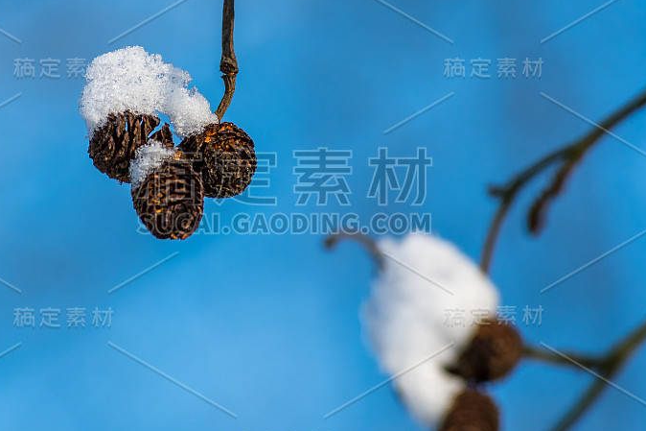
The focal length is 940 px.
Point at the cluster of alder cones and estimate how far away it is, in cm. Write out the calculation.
Position in the image: (177, 172)
Edges: (89, 155), (250, 181)
Apparent span = sqrt((250 - 89)^2 + (181 - 155)^2) = 163 px
Real span: about 2.8 cm
Distance from the camera = focal length * real span / apparent span = 940 * 2.8 / 163 = 16.1 cm
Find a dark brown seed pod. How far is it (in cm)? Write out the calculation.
Position in the image: (170, 200)
Edges: (165, 238), (175, 155)
Apparent span = sqrt((175 - 165)^2 + (238 - 155)^2) = 84 px
Real span: about 1.3 cm
Distance from the camera = focal length * real span / apparent span = 940 * 1.3 / 84 = 14.5 cm
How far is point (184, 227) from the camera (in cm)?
15.2
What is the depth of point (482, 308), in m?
0.077
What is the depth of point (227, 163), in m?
0.162
